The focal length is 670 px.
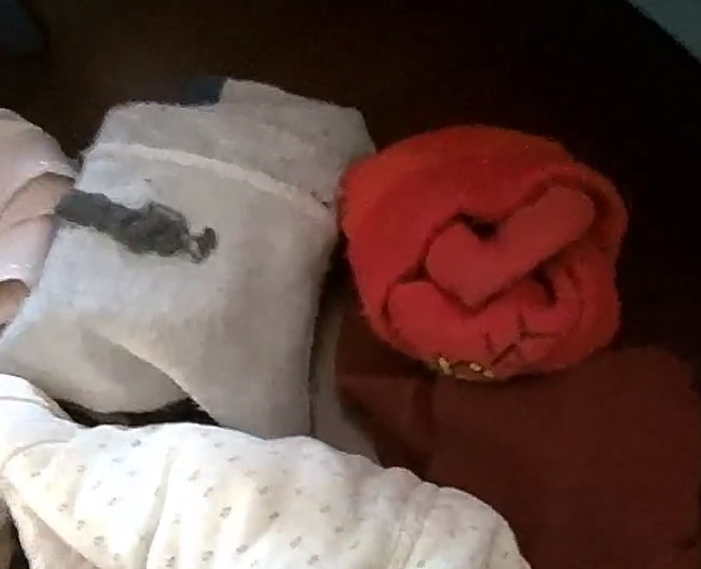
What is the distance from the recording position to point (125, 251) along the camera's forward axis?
0.141 m

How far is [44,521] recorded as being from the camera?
101mm

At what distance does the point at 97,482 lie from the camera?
0.101 meters

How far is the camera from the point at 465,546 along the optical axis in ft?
0.323

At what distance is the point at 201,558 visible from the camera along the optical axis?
3.67 inches

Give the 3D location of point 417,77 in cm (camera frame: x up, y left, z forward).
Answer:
(7.3, -2.3, 22.2)

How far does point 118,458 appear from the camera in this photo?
10.4 centimetres

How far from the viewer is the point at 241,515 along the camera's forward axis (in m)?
0.095

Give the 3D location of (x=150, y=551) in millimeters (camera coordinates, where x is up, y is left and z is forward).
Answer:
(-41, 32, 95)

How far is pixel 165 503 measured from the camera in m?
0.098

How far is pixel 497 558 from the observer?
0.343 feet
